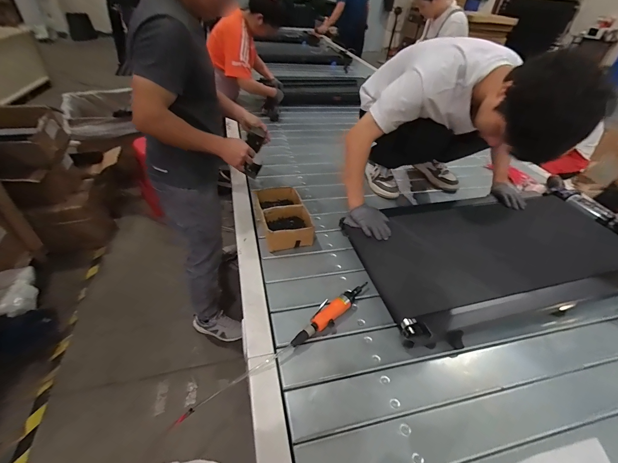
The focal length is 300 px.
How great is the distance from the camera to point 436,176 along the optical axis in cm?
142.1

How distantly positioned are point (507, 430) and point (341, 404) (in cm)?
34.1

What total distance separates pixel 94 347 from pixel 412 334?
1502mm

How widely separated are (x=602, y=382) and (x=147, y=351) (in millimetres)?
1686

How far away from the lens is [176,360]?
1.457 m

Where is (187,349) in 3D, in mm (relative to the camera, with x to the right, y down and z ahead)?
(-610, 591, 1491)

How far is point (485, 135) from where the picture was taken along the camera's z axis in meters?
0.846

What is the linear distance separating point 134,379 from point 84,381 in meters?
0.214

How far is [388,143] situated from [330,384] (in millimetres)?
905

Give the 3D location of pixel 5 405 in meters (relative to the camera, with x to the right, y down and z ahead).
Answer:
(-1.236, 0.710, 1.209)

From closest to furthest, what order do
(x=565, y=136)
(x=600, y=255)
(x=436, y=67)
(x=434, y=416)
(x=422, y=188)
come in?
(x=434, y=416), (x=565, y=136), (x=436, y=67), (x=600, y=255), (x=422, y=188)

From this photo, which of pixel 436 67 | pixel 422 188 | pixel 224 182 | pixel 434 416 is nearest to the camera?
pixel 434 416

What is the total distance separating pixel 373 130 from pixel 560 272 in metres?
0.776

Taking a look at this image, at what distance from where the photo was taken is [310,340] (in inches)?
28.82

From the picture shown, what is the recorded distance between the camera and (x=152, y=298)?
1547 mm

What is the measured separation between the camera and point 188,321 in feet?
5.026

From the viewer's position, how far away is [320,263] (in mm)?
978

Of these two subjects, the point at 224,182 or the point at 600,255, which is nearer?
the point at 600,255

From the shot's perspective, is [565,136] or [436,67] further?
[436,67]

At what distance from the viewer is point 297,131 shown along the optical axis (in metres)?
1.994

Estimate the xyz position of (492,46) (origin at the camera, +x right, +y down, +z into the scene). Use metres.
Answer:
(0.516, -0.521, 0.835)

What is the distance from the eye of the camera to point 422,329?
0.728 metres

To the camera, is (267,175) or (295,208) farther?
(267,175)
